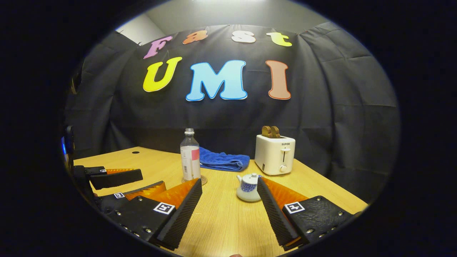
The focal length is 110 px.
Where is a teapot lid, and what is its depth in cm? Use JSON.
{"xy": [250, 177], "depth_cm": 26.1}
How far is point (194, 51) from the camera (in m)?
0.602
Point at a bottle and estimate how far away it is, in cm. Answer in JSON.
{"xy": [189, 145], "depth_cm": 31.0}
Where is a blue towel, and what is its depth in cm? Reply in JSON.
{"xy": [221, 161], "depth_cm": 50.6}
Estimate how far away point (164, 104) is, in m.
0.615
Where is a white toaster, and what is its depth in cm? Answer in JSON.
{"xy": [275, 149], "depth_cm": 38.3}
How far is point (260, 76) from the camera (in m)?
0.594
